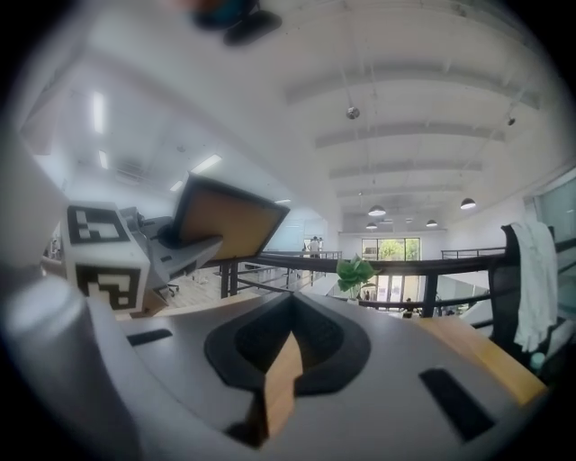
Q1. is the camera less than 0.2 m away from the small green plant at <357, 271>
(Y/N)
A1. N.

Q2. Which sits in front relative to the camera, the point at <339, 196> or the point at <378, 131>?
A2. The point at <378, 131>.

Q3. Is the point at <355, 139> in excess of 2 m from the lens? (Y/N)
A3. Y.

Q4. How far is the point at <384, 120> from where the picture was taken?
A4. Approximately 2.07 m.

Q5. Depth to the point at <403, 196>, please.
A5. Approximately 4.42 m.

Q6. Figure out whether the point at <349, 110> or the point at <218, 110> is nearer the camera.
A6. The point at <218, 110>.

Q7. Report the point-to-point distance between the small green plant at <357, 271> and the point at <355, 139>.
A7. Approximately 3.35 m.

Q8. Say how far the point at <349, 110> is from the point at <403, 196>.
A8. Approximately 4.72 m.

